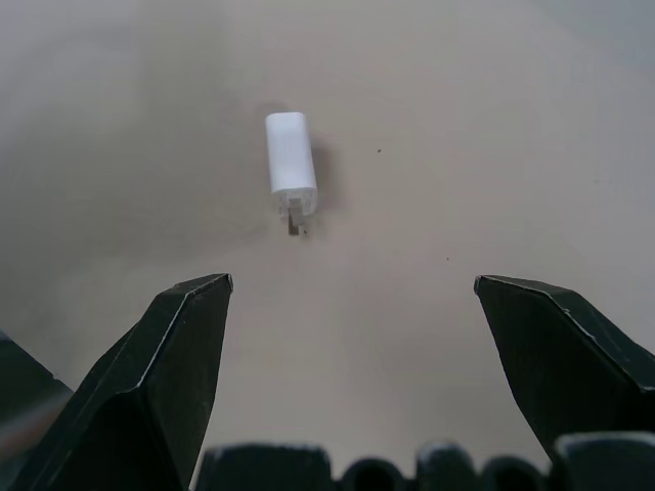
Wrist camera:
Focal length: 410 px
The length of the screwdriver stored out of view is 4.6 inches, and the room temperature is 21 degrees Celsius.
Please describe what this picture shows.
The picture shows a small white charger with metal prongs lying on a plain, light-coloured surface, with the dark jaws of a gripper visible along the lower edge.
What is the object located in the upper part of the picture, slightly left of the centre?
A white plug-in charger
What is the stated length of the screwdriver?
4.6 inches
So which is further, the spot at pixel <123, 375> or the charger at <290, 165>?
the charger at <290, 165>
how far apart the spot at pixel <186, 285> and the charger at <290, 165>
5.5 inches
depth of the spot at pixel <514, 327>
3.4 inches
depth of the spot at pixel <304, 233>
9.1 inches
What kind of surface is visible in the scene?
The scene shows a smooth, plain, pale beige surface.
